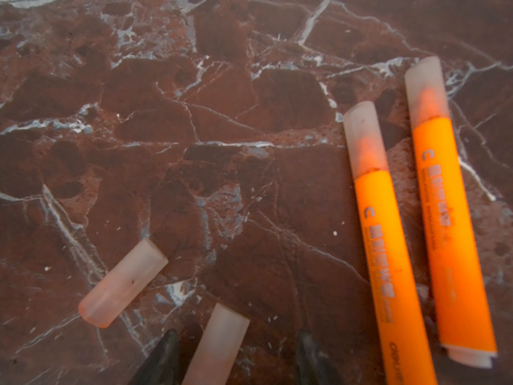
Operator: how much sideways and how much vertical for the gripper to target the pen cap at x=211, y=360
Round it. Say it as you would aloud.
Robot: Left: one centimetre; down: one centimetre.
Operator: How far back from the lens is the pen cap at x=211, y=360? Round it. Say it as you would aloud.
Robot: Ten centimetres.
